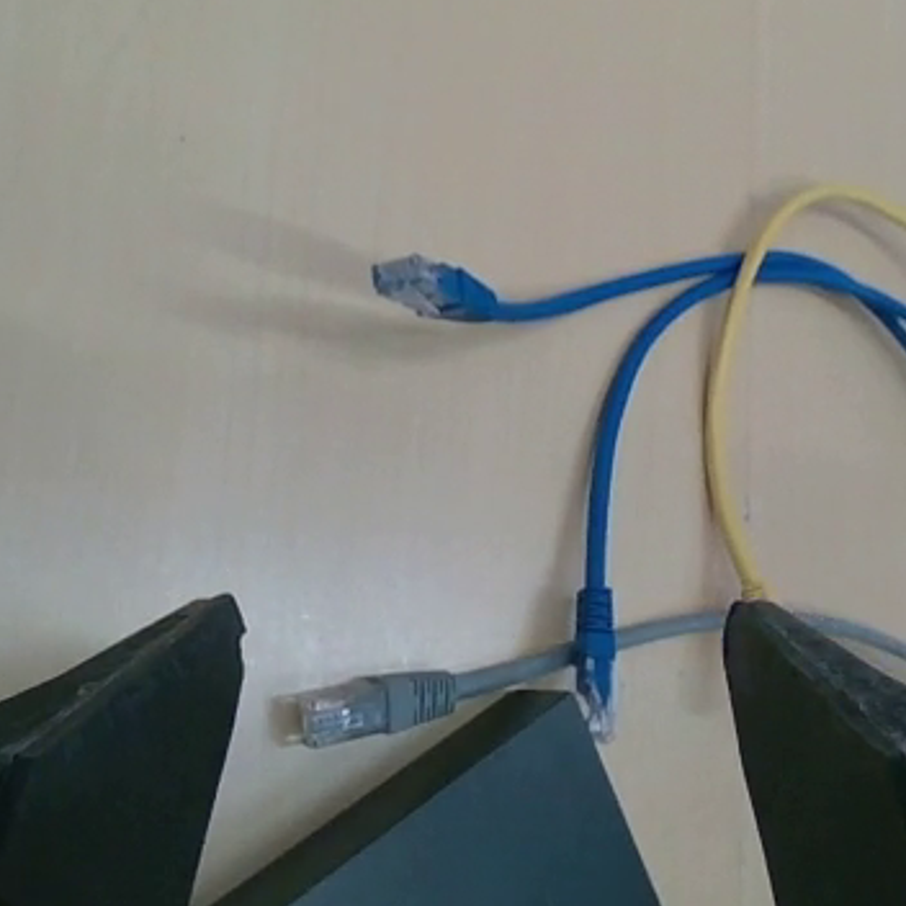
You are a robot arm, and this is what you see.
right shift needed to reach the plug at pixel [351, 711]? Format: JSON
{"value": false}

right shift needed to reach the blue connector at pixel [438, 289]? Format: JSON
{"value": false}

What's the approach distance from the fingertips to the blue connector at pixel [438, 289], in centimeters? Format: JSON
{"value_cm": 9.4}

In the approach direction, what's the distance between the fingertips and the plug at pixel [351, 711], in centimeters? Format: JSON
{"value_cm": 3.1}

